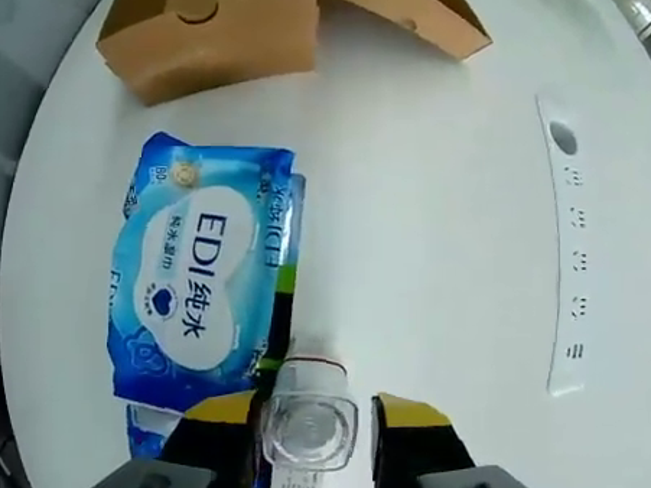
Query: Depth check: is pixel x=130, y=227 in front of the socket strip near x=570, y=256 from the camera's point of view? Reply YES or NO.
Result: YES
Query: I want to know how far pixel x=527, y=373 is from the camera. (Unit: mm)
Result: 198 mm
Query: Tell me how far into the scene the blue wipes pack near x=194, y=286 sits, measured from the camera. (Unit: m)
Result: 0.165 m
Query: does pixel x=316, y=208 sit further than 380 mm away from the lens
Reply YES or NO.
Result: NO
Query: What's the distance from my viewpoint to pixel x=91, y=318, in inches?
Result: 7.4 in
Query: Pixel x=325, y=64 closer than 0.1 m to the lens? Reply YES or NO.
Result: NO
